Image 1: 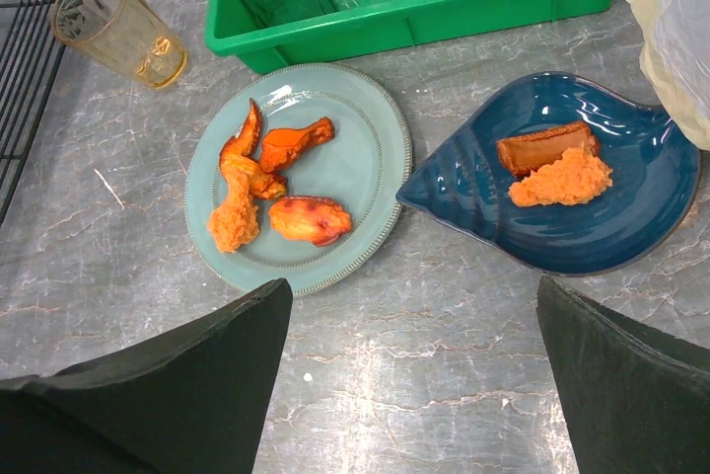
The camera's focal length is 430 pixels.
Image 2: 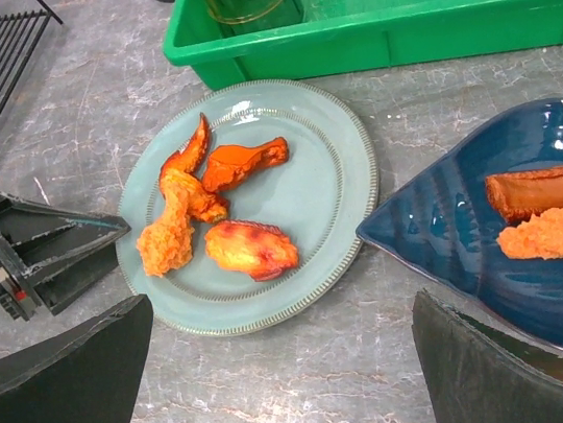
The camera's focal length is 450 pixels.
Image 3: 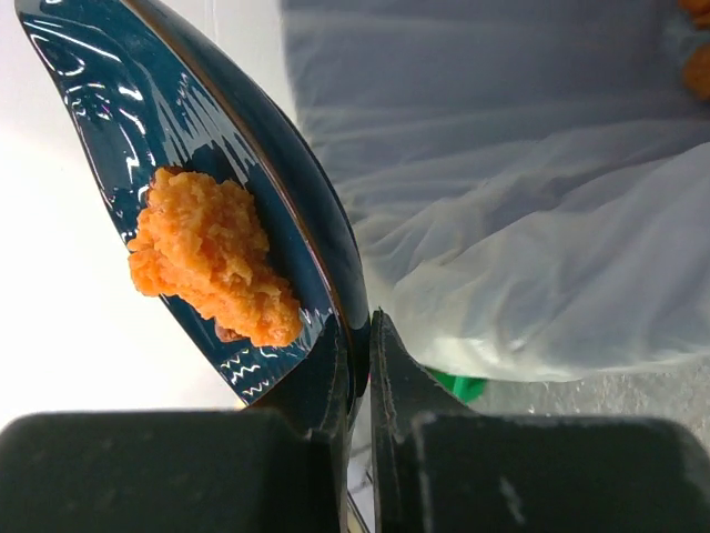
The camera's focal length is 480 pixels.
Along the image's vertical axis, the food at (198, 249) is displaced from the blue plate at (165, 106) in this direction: down.
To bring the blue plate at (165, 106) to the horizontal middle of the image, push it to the right.
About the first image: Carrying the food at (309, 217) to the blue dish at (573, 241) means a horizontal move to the right in the frame.
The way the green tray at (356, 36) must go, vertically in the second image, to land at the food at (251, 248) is down.
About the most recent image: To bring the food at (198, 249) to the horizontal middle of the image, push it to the right.
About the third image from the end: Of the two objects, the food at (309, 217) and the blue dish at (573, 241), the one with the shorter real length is the food.
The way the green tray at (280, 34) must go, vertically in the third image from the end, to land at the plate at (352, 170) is down.
